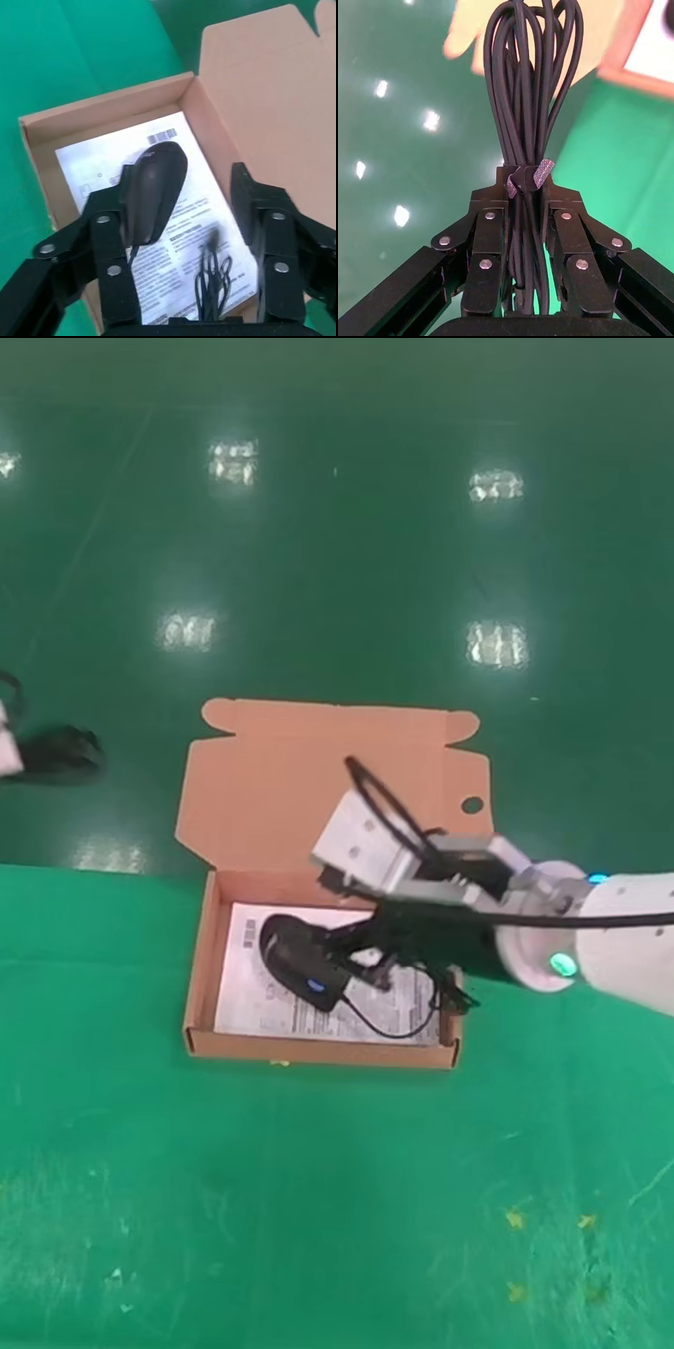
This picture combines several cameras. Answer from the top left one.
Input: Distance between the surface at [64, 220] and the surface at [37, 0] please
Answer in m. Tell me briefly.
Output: It's about 0.268m.
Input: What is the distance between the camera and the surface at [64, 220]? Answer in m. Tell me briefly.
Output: Maybe 0.305m.
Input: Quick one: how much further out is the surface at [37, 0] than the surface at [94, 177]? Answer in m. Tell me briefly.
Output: 0.064m, approximately.
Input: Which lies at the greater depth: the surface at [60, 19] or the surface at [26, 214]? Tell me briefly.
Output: Farther: the surface at [60, 19]
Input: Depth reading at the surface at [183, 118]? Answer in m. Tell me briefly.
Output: Around 0.373m.
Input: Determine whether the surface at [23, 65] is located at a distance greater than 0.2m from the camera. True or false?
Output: true
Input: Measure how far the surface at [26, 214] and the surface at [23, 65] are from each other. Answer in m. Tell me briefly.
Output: About 0.163m apart.
